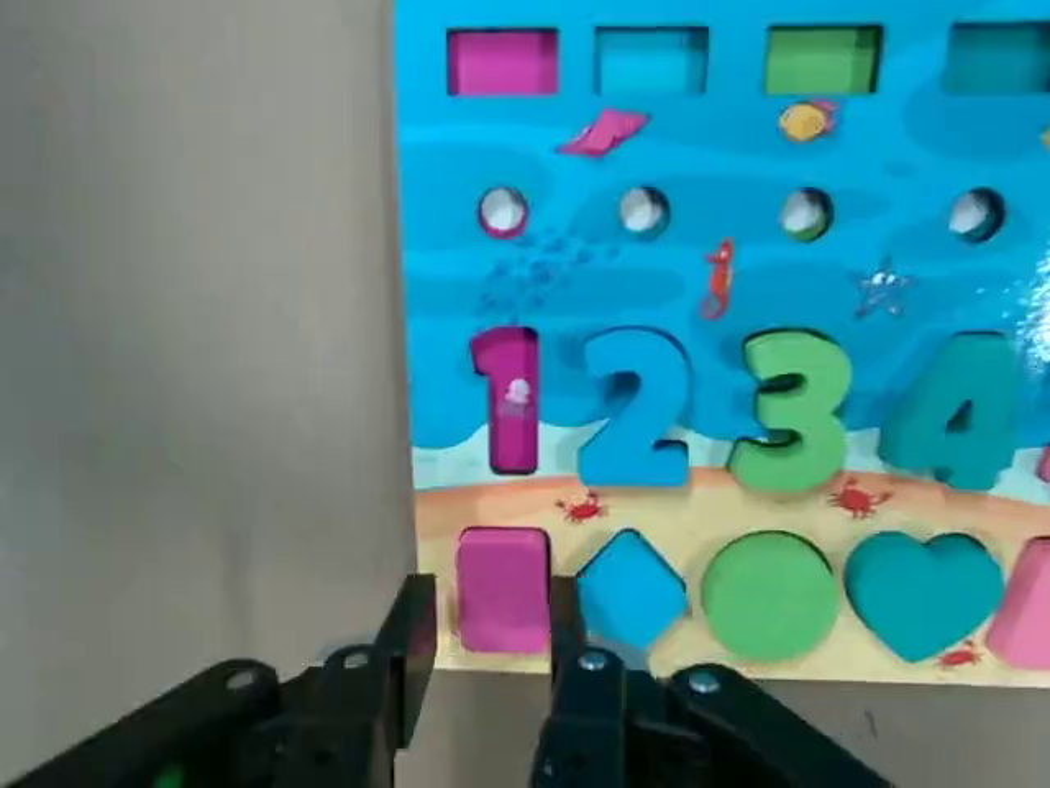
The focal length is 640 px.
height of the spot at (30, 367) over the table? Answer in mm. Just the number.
0
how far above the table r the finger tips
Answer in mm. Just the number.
20
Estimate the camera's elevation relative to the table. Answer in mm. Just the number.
159
